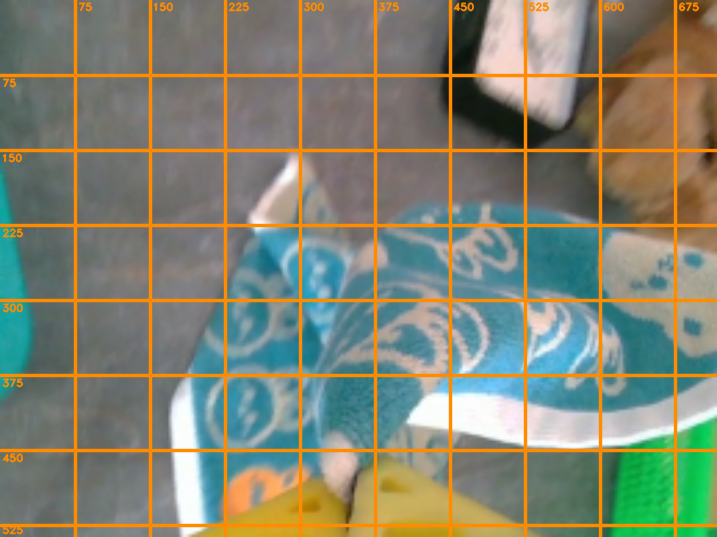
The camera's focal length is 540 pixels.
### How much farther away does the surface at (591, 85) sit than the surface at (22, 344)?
The difference in camera distance, the surface at (591, 85) minus the surface at (22, 344), is 291 mm.

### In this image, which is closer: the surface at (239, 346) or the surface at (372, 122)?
Between the surface at (239, 346) and the surface at (372, 122), the one closer to the camera is the surface at (239, 346).

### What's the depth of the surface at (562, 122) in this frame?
Looking through the camera, the surface at (562, 122) is about 420 mm away.

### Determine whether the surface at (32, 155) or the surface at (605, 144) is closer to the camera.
Out of the surface at (32, 155) and the surface at (605, 144), closest to the camera is the surface at (32, 155).

